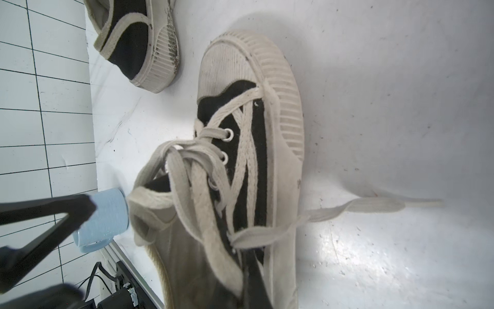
Looking at this frame, should the TCP go left to align with the shoe at pixel <136, 41>?

yes

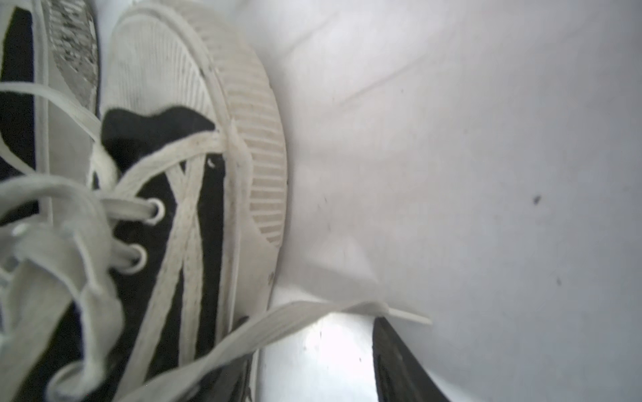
Looking at this frame, should the TCP go left to align with the shoe at pixel <161, 254>?

yes

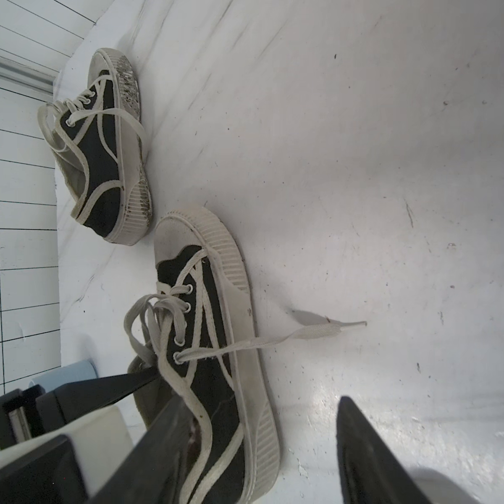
Looking at this frame, should the TCP go left to align with the sneaker at pixel <94, 133>?

yes

